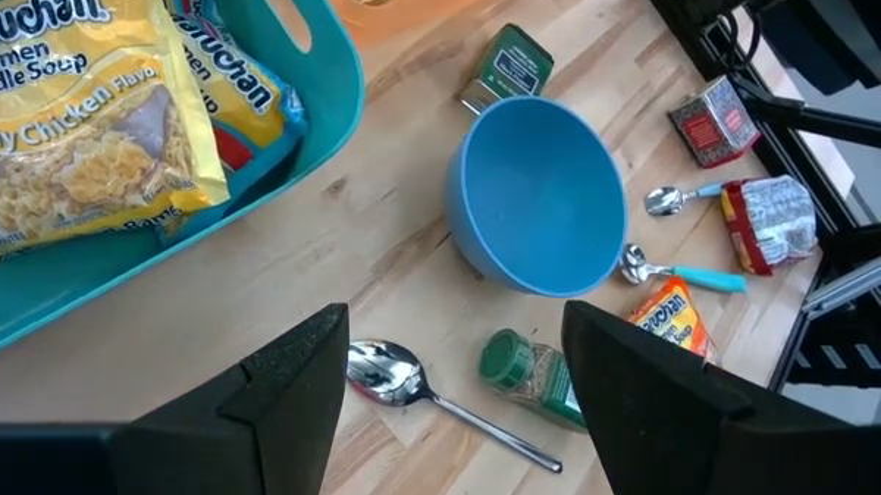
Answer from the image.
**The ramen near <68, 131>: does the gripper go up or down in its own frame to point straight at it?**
Up.

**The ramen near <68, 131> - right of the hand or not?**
No.

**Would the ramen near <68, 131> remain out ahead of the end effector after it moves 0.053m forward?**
Yes.

